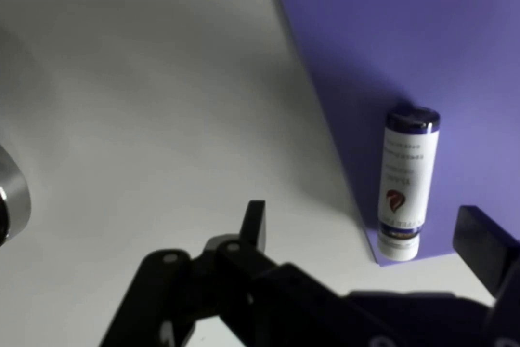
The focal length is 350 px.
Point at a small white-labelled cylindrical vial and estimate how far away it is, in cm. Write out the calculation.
Pixel: (407, 179)
Opposite edges: (398, 261), (414, 105)
Apparent span = √((414 - 398)² + (261 - 105)²) = 157 px
Physical span ≈ 8.1 cm
Distance from the camera = focal length · physical span / apparent span = 350 · 8.1 / 157 = 18.1 cm
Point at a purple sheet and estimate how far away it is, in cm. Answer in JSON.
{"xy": [491, 97], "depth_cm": 16.4}
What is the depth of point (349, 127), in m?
0.181
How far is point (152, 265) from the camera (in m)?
0.104
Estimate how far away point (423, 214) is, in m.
0.177
